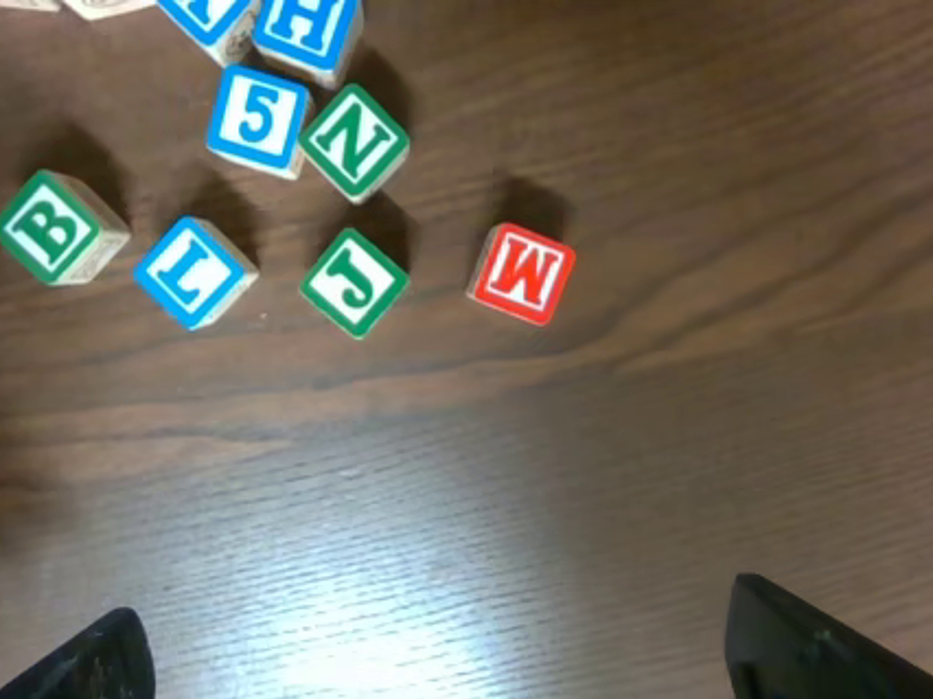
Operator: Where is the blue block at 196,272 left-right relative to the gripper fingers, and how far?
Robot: left: 8.1 centimeters
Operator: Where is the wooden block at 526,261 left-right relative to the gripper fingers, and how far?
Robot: right: 3.9 centimeters
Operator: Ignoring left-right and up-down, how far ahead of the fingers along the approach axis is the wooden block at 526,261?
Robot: 18.4 centimeters
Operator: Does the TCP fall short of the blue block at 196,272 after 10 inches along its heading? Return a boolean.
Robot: false
